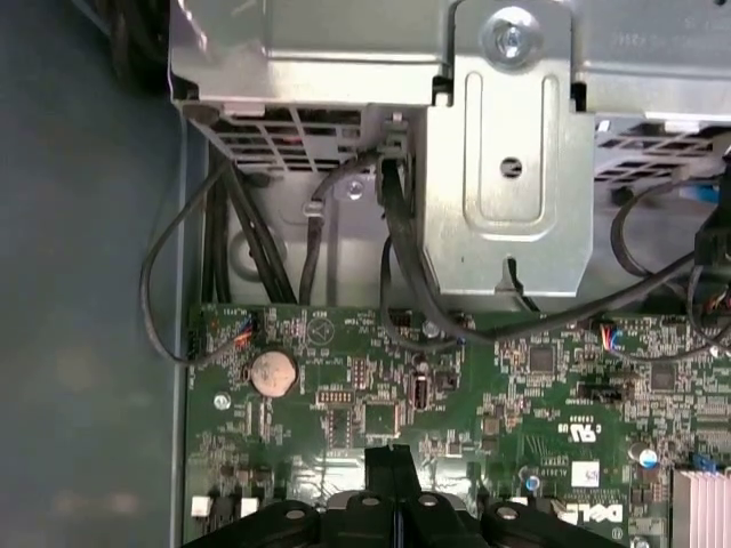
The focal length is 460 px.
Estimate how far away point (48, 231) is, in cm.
11.7
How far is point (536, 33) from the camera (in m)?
0.128
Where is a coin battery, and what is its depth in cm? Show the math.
Position in the image: (271, 372)
Edges: (254, 359), (289, 386)
Size in pixels = sqrt((289 - 254)^2 + (386 - 359)^2) = 44 px
Real size ≈ 2.0 cm
Distance from the camera = focal length * real size / size in pixels = 460 * 2.0 / 44 = 20.9 cm
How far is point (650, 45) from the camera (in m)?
0.128
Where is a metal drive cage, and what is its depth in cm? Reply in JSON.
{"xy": [508, 171], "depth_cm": 12.7}
